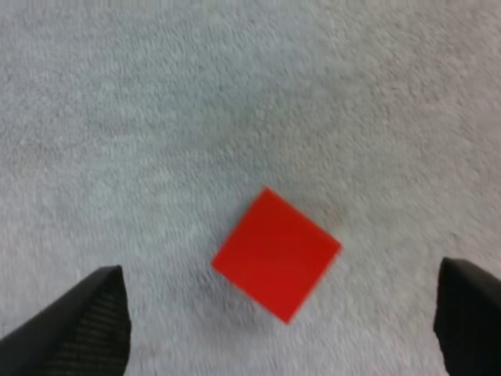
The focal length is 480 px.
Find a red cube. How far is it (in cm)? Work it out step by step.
Pixel: (275, 254)
Opposite edges: (237, 226), (315, 284)
Apparent span = √((315 - 237)² + (284 - 226)²) = 97 px
Actual span ≈ 4.0 cm
Depth = focal length × actual span / apparent span = 480 × 4.0 / 97 = 19.8 cm
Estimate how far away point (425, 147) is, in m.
0.23
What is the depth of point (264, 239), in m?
0.20
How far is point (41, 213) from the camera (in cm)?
23.2
